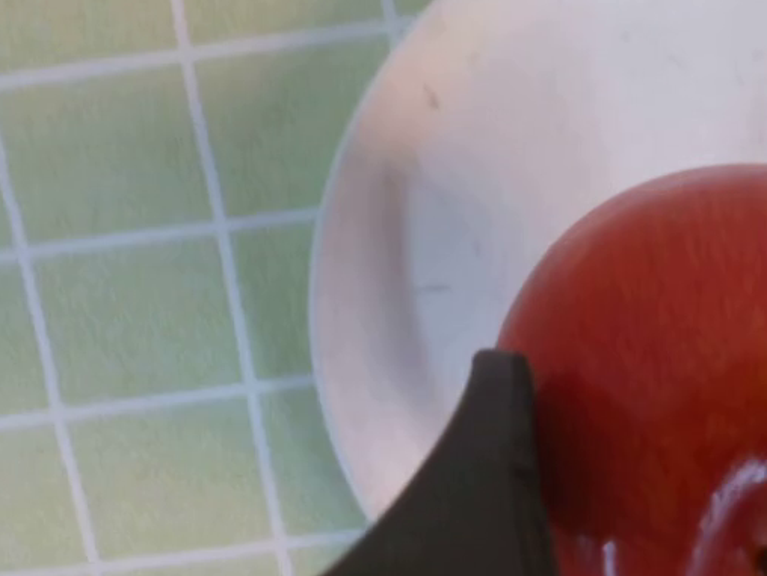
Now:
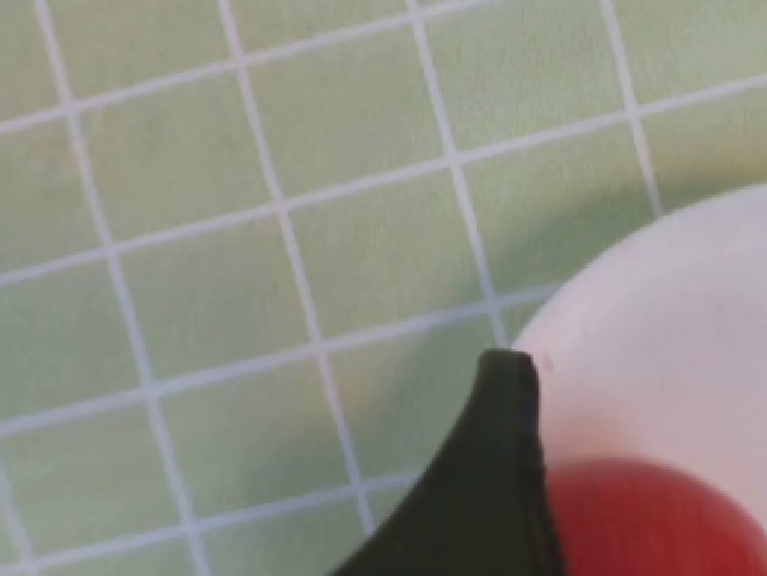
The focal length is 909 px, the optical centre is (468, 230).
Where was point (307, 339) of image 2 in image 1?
[173, 43]
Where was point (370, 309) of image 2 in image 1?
[250, 11]
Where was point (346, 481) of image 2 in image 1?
[207, 207]
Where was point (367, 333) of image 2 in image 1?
[244, 40]
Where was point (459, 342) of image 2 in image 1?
[349, 62]
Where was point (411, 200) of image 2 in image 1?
out of view
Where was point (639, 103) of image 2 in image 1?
out of view
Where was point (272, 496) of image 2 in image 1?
[121, 215]
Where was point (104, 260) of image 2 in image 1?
out of view
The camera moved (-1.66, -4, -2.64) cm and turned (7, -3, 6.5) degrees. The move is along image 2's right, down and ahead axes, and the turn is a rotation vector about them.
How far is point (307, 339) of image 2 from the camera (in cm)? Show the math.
In image 1: (173, 43)
Lens distortion: small
Corrected for the turn = (173, 43) rotated by (-7, 3, -6.5) degrees = (216, 189)
Shift in y = 189 - 339 = -150 px
Pixels from centre = 189 - 230 = -41 px
Depth = (focal length · move down - pixels from centre · move ahead) / shift = (909 · (-4) - (-41) · (-2.64)) / (-150) = (-3636 - 108.24) / (-150) = -3744.24 / (-150) = 25.0 cm
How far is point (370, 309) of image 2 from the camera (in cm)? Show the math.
In image 1: (250, 11)
Lens distortion: small
Corrected for the turn = (250, 11) rotated by (-7, 3, -6.5) degrees = (287, 150)
Shift in y = 150 - 309 = -159 px
Pixels from centre = 150 - 230 = -80 px
Depth = (focal length · move down - pixels from centre · move ahead) / shift = (909 · (-4) - (-80) · (-2.64)) / (-159) = (-3636 - 211.2) / (-159) = -3847.2 / (-159) = 24.2 cm
